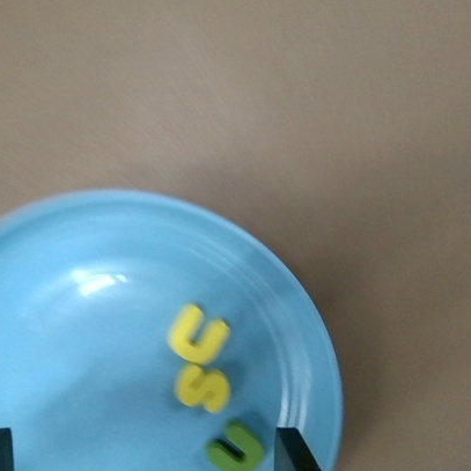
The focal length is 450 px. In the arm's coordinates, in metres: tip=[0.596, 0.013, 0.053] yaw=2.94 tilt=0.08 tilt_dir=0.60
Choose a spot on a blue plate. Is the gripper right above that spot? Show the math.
Blue plate: at (37, 331)
Where the gripper would land: (158, 380)
Error right in the picture ≈ -0.058 m
Error up in the picture ≈ 0.025 m
Picture right, in the arm's axes = (cos(yaw), sin(yaw)) = (cos(2.94), sin(2.94)) = (-0.980, 0.200)
Picture up, in the arm's axes = (-sin(yaw), cos(yaw)) = (-0.200, -0.980)
Move = error right * picture right + error up * picture up = -0.058 * (-0.980, 0.200) + 0.025 * (-0.200, -0.980) = (0.052, -0.036) m
New position = tip + move = (0.596, 0.013) + (0.052, -0.036) = (0.648, -0.023) m
Length of the move = sqrt(0.052^2 + (-0.036)^2) = 0.063 m
Lined up (within 0.02 m)? 0.063 >= 0.02, so no
